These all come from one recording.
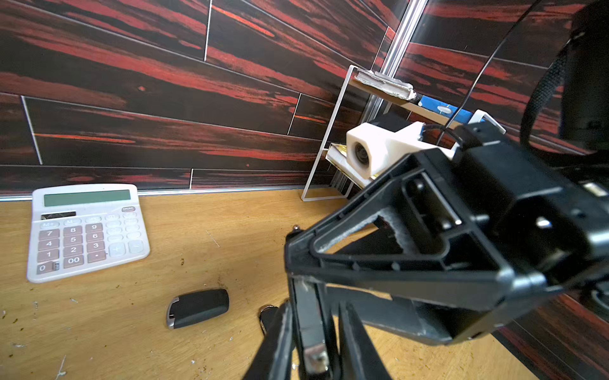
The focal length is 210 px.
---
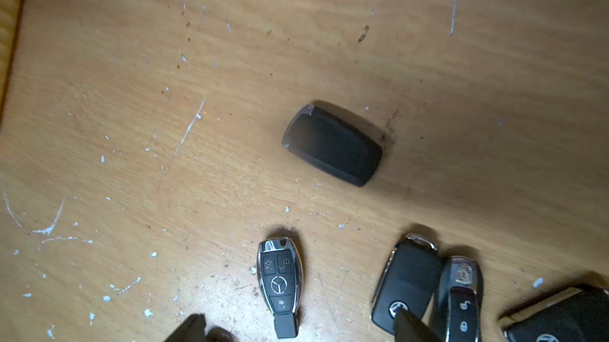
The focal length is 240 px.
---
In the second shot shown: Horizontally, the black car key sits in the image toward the right.
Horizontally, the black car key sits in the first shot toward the left.
